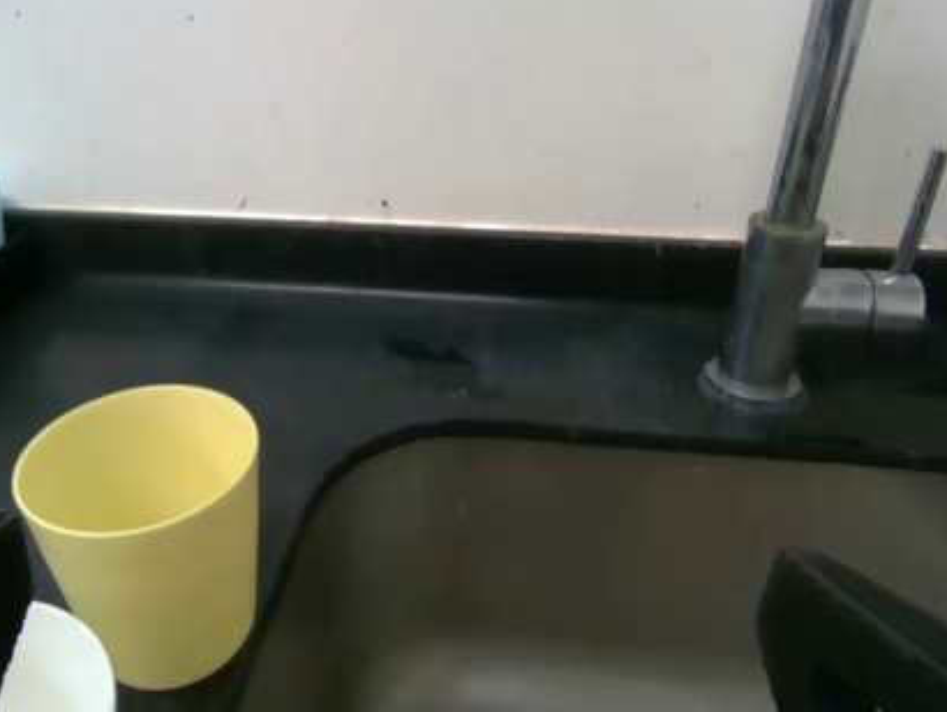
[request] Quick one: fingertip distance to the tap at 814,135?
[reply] 0.354 m
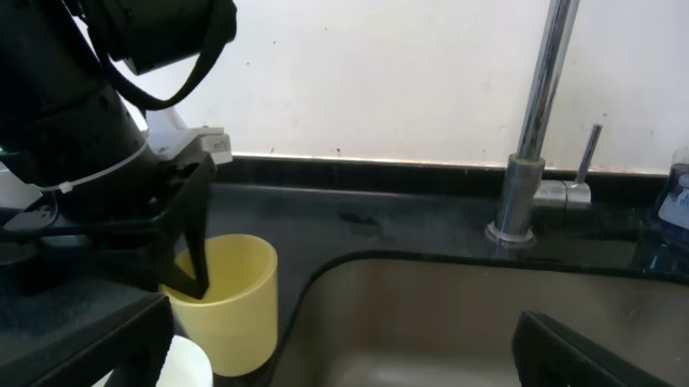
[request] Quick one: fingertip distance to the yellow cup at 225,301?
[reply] 0.141 m
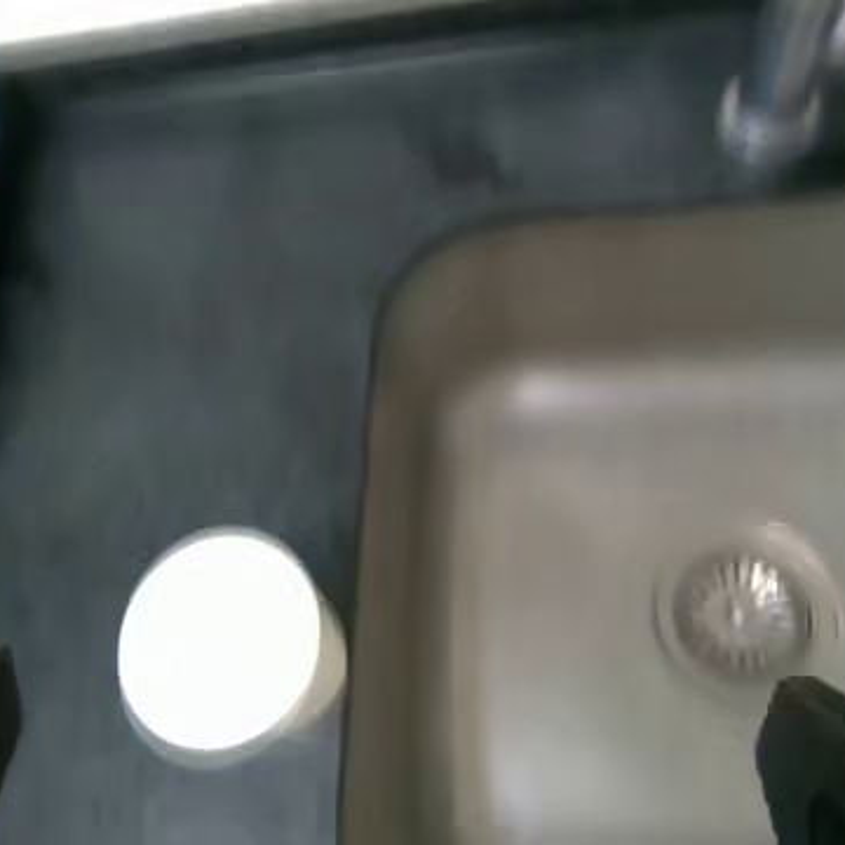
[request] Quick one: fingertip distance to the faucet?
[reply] 0.423 m
